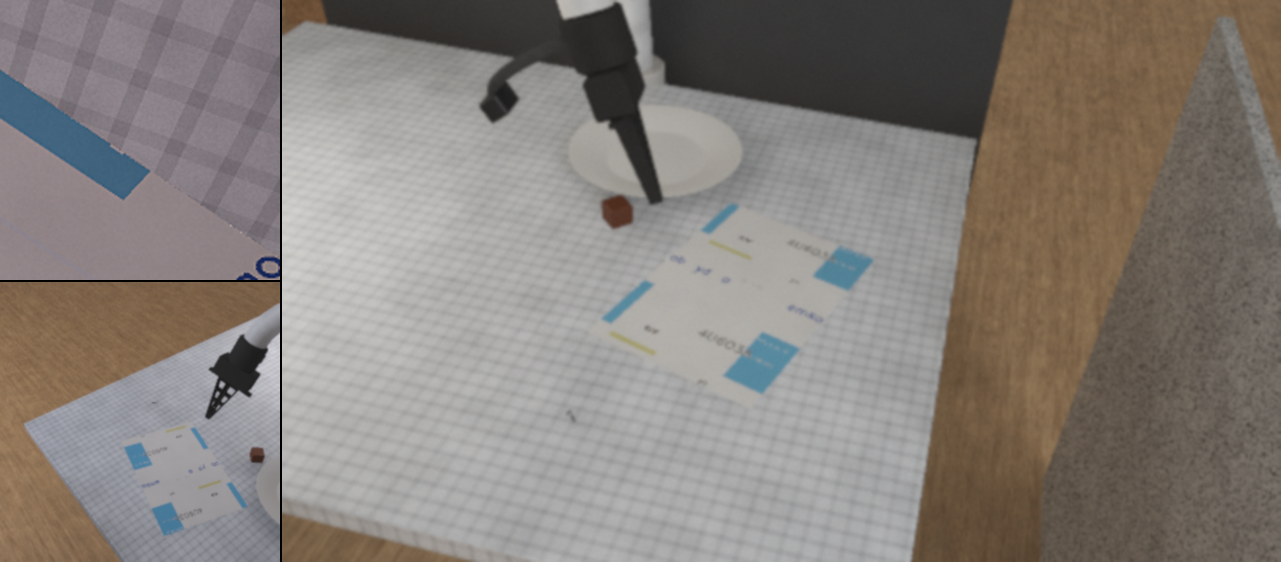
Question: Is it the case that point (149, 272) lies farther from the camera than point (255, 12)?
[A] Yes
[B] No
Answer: [A]

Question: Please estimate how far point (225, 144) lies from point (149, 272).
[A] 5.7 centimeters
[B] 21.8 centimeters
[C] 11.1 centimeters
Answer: [A]

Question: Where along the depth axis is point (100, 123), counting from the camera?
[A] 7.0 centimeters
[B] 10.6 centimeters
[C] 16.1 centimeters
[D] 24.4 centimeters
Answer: [D]

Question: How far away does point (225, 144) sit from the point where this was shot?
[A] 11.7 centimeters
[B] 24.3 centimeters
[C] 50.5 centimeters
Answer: [B]

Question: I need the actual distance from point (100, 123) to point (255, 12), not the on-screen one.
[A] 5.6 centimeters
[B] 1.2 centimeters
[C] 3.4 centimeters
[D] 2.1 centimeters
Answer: [A]

